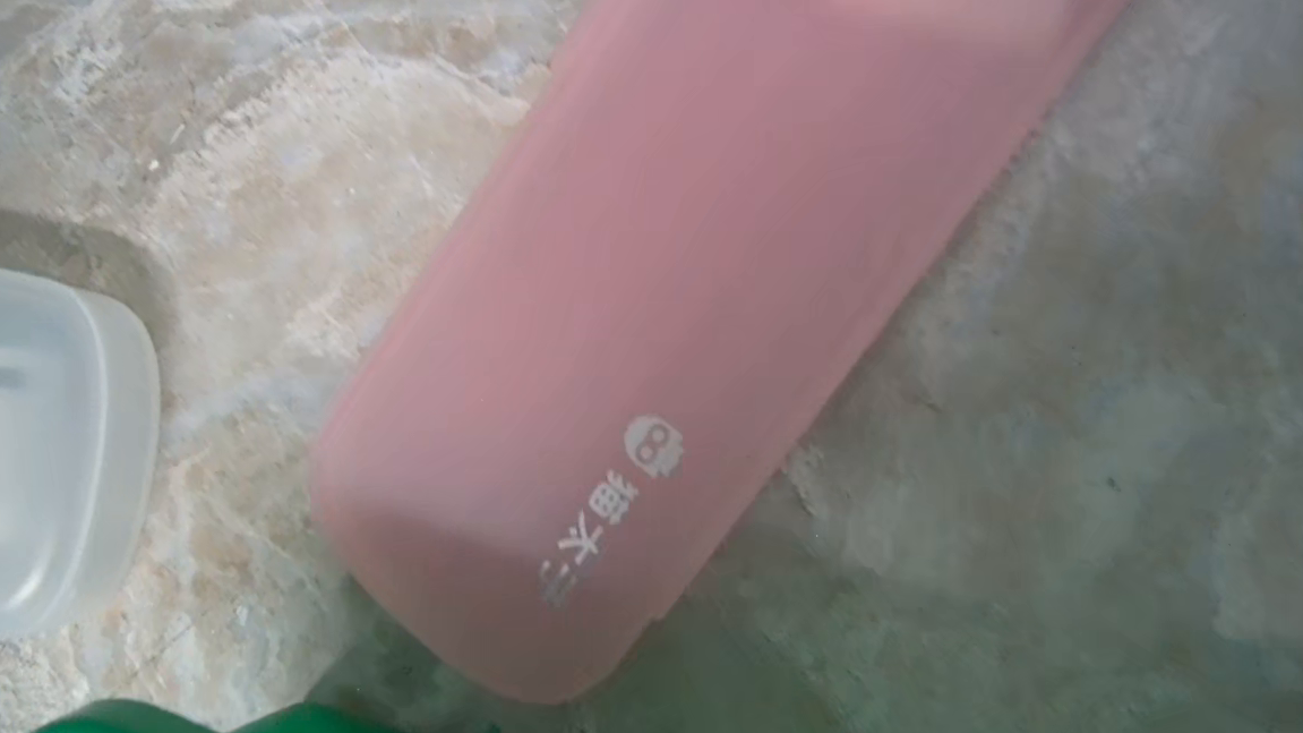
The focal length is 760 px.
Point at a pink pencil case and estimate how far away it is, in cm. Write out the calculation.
Position in the image: (819, 58)
Opposite edges: (579, 22), (918, 278)
Apparent span = sqrt((918 - 579)**2 + (278 - 22)**2) = 425 px
Actual span ~ 8.1 cm
Depth = focal length * actual span / apparent span = 760 * 8.1 / 425 = 14.5 cm
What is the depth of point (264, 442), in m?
0.164
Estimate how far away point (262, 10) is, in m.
0.161
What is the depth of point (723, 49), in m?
0.145
